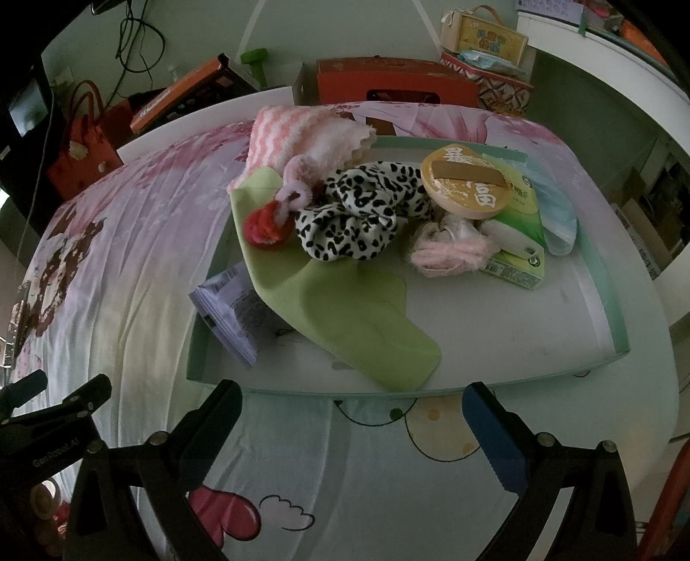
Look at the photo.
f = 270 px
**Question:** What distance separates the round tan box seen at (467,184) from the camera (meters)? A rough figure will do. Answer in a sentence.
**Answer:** The z-distance from the camera to the round tan box seen at (467,184) is 0.12 meters.

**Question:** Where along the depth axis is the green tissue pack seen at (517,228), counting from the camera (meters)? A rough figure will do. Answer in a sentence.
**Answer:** The green tissue pack seen at (517,228) appears at a camera distance of 0.13 meters.

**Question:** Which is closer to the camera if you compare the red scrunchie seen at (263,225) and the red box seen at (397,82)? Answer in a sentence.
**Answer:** The red scrunchie seen at (263,225) and the red box seen at (397,82) differ in depth, and the closer of them is the red scrunchie.

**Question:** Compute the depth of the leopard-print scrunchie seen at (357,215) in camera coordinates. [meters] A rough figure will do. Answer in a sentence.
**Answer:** The camera is separated from the leopard-print scrunchie seen at (357,215) by 0.13 meters.

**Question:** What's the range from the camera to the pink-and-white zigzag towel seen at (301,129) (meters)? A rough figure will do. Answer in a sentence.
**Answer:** The range from the camera to the pink-and-white zigzag towel seen at (301,129) is 0.15 meters.

